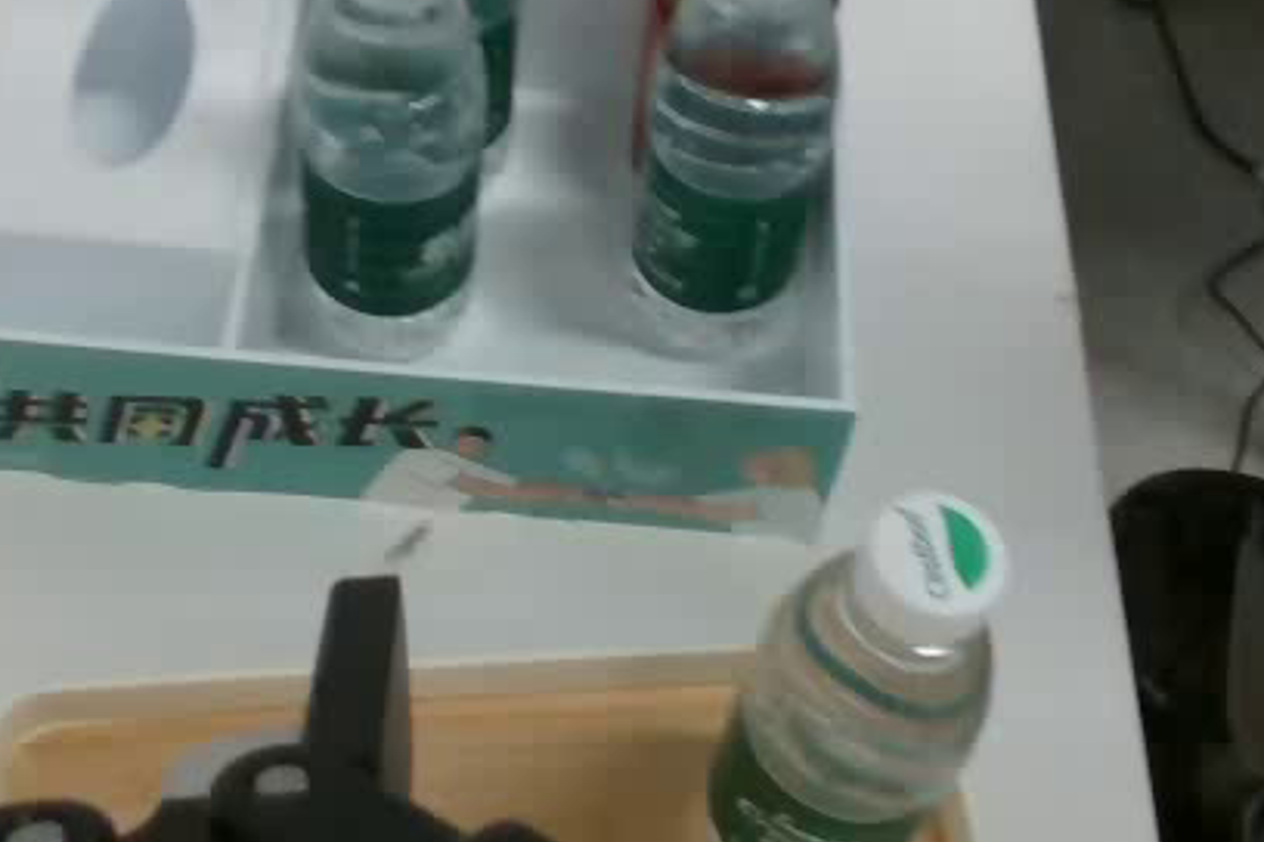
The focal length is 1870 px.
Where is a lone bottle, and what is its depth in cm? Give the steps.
Position in the image: (865, 710)
Edge pixels: (756, 648), (975, 742)
Size in pixels = sqrt((975 - 756)**2 + (742 - 648)**2) = 238 px
Actual size ~ 5.7 cm
Depth = focal length * actual size / size in pixels = 1870 * 5.7 / 238 = 44.8 cm
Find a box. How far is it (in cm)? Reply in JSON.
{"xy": [370, 431], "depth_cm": 59.9}
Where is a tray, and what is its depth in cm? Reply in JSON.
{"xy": [540, 750], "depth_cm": 58.1}
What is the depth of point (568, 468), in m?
0.610
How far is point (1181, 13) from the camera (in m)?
1.682
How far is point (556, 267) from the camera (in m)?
0.689
